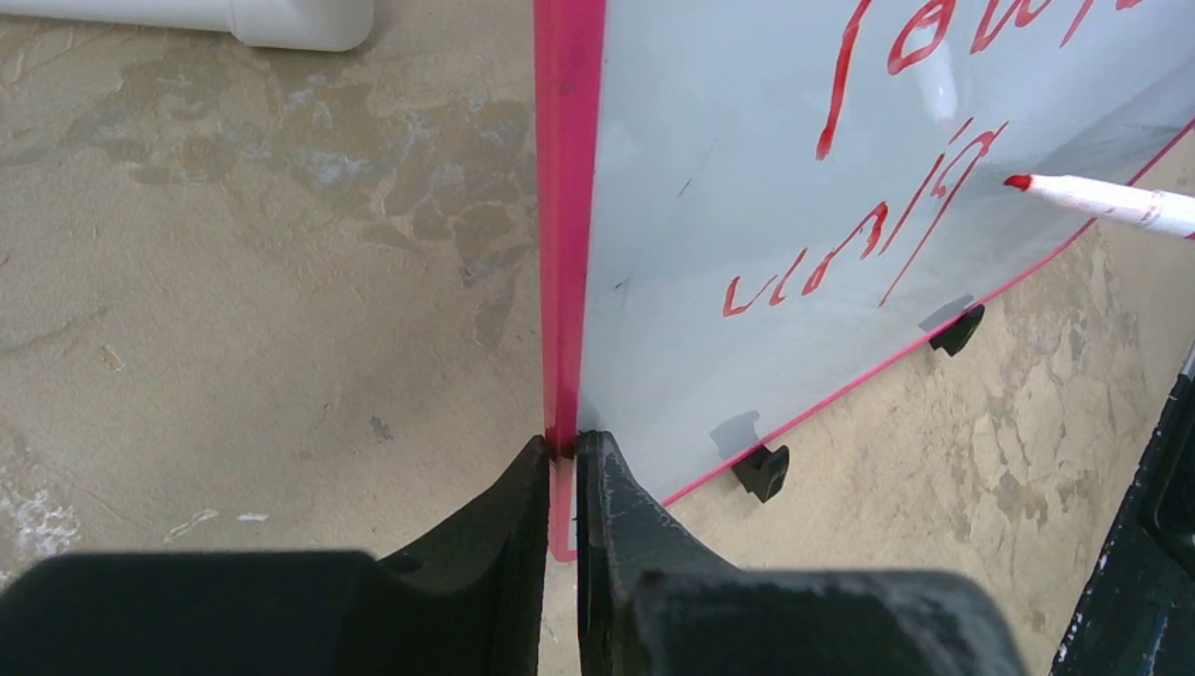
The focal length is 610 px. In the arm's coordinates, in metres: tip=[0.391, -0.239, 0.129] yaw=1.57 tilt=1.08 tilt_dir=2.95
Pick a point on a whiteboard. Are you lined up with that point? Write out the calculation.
Whiteboard: at (798, 221)
Where the gripper would land, going straight down: (492, 453)
Gap right in the image ≈ 0.030 m
Gap up in the image ≈ 0.042 m
Image right, in the arm's axes = (cos(yaw), sin(yaw)) = (cos(1.57), sin(1.57)) = (0.001, 1.000)
Image up, in the arm's axes = (-sin(yaw), cos(yaw)) = (-1.000, 0.001)
Move = gap right * image right + gap up * image up = 0.030 * (0.001, 1.000) + 0.042 * (-1.000, 0.001) = (-0.042, 0.030) m
Target = tip + move = (0.391, -0.239) + (-0.042, 0.030) = (0.349, -0.209) m
Distance to move = sqrt((-0.042)^2 + 0.030^2) = 0.052 m
Lined up (within 0.02 m)? 0.052 >= 0.02, so no
